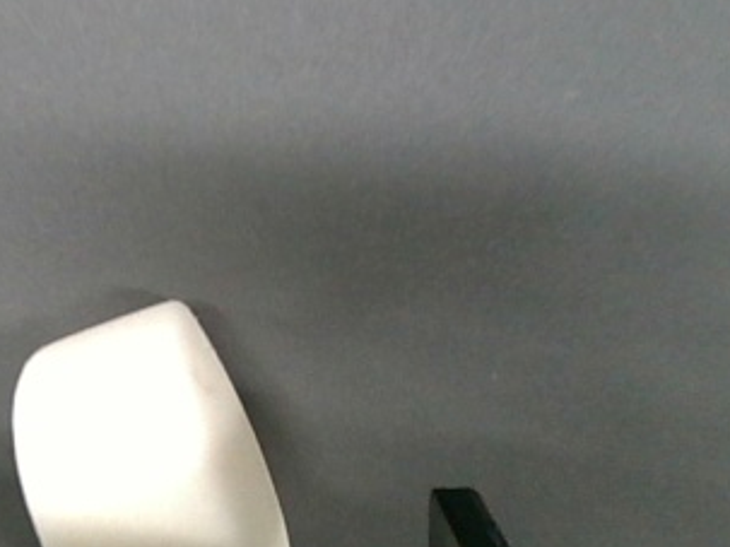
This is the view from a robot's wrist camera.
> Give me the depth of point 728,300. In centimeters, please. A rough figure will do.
I'd estimate 19 centimeters.
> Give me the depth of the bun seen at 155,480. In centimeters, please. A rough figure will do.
I'd estimate 15 centimeters.
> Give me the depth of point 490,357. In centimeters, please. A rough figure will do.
I'd estimate 19 centimeters.
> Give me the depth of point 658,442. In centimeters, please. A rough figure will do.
I'd estimate 20 centimeters.
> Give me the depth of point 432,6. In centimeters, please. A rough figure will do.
I'd estimate 17 centimeters.
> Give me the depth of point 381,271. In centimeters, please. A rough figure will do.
I'd estimate 18 centimeters.
